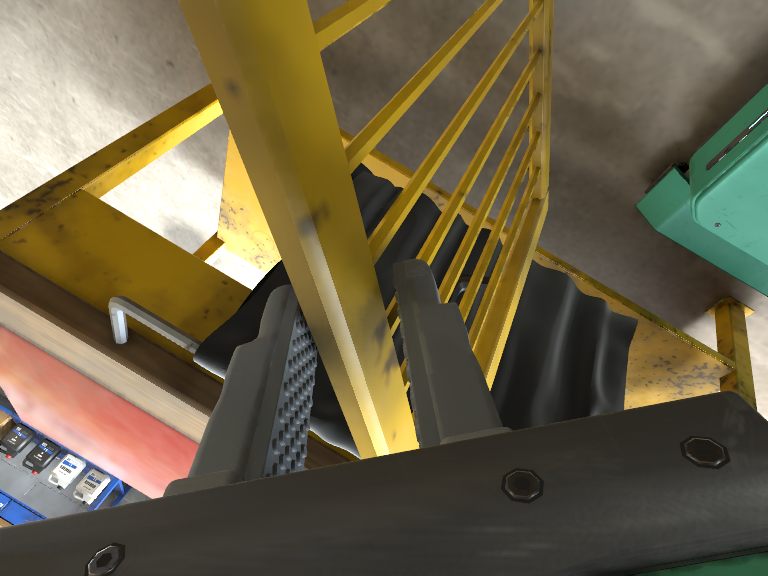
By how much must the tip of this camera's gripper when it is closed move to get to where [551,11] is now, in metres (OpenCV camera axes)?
(0.123, -0.193, 0.185)

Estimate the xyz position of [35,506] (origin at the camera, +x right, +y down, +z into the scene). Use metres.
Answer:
(-3.169, 1.987, 4.498)

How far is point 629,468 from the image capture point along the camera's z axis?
2.21 inches

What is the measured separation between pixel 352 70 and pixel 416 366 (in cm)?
118.3

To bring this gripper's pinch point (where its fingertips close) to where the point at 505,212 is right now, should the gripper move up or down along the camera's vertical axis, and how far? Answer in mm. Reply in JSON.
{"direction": "up", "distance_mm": 51}

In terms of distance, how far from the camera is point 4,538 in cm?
6.6

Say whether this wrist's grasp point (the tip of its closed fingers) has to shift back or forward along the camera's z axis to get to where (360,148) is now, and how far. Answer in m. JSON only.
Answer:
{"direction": "back", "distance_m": 0.023}

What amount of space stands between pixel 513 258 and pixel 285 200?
0.29 metres

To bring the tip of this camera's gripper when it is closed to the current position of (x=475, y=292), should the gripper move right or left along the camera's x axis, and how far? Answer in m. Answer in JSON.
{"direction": "right", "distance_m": 0.057}

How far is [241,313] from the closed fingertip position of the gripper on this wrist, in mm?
454

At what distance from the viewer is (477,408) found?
0.09 m

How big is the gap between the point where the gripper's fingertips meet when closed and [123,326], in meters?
0.53

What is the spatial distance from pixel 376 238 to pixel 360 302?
0.082ft

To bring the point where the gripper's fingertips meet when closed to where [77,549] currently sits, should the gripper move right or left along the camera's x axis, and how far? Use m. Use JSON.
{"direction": "left", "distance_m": 0.029}

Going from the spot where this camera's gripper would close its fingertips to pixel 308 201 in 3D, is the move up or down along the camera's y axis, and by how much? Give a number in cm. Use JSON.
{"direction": "up", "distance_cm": 2.2}

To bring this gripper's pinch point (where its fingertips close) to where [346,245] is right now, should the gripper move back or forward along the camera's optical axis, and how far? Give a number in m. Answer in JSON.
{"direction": "back", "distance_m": 0.031}

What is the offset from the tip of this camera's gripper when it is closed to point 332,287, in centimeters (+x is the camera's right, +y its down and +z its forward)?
(-0.3, -0.4, -3.3)

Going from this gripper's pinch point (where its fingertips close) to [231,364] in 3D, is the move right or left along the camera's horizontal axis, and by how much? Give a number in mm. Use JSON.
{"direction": "left", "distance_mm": 27}

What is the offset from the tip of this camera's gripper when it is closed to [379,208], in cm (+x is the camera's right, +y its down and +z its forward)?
(0.2, -12.7, 61.6)

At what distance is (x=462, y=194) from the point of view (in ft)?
0.71
